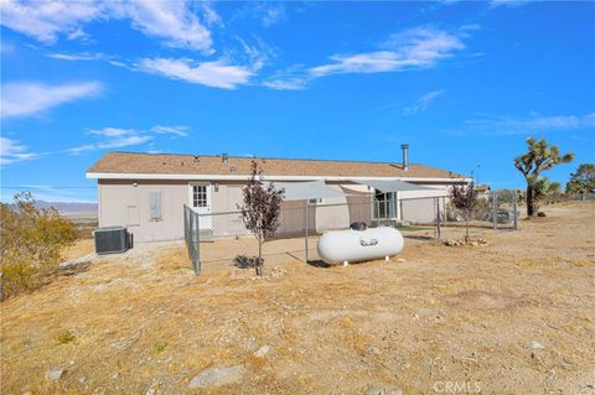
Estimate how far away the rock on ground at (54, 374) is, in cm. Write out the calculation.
Opposite edges: (47, 379), (64, 369)
True size ≈ 25.9 cm
Apparent size = √((64 - 47)² + (379 - 369)²) = 20 px
Focal length ≈ 340 px
Distance from the camera = focal length · true size / apparent size = 340 · 25.9 / 20 = 440.3 cm
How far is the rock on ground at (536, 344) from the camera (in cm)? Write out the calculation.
Opposite edges: (528, 346), (544, 346)
True size ≈ 20.4 cm
Apparent size = 544 - 528 = 16 px
Distance from the camera = focal length · true size / apparent size = 340 · 20.4 / 16 = 433.5 cm
